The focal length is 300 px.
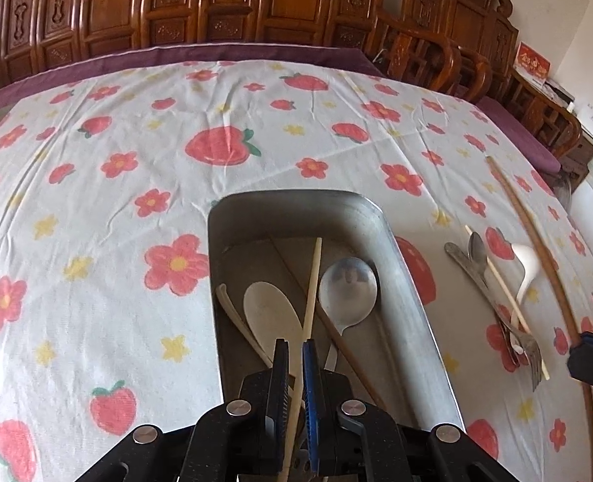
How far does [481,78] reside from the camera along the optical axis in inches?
26.00

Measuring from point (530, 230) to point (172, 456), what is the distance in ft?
1.572

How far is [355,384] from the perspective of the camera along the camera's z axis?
181 mm

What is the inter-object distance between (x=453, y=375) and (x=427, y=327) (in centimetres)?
8.0

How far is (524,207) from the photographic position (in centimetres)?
38.3

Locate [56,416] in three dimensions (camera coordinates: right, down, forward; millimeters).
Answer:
(-163, 111, 129)

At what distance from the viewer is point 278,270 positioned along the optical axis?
22.9 cm

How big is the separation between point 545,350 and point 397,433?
29.6 cm

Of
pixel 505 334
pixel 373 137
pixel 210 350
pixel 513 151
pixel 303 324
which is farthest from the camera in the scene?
pixel 513 151

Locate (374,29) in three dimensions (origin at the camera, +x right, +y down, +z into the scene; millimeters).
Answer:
(308, -864, 981)

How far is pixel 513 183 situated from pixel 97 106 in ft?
2.254

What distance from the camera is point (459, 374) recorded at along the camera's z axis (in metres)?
0.199

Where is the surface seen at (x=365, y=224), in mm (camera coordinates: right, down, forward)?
(53, -13, 228)

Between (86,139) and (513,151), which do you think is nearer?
(86,139)

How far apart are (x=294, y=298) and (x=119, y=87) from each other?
463 millimetres

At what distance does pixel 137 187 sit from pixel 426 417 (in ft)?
1.014

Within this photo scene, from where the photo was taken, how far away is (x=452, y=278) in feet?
0.848

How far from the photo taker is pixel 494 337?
0.741ft

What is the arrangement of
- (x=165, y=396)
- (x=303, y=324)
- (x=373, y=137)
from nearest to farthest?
(x=165, y=396)
(x=303, y=324)
(x=373, y=137)

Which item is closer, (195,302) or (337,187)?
(195,302)

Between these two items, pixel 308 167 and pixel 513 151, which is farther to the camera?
pixel 513 151

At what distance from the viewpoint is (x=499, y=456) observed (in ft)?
0.510

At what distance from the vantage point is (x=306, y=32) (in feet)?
3.241
